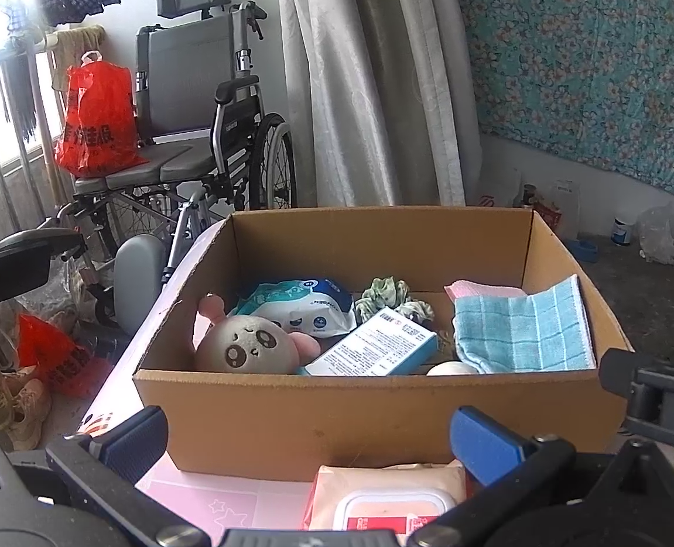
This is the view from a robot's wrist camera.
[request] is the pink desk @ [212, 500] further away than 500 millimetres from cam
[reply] no
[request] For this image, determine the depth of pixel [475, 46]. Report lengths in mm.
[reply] about 1422 millimetres
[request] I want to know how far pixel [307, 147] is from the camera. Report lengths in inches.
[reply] about 53.9 inches
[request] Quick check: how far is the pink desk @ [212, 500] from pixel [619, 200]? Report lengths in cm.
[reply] about 198.4 centimetres
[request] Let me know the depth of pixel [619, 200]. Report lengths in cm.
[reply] about 164.9 centimetres
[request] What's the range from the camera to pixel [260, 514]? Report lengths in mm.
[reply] about 311 millimetres
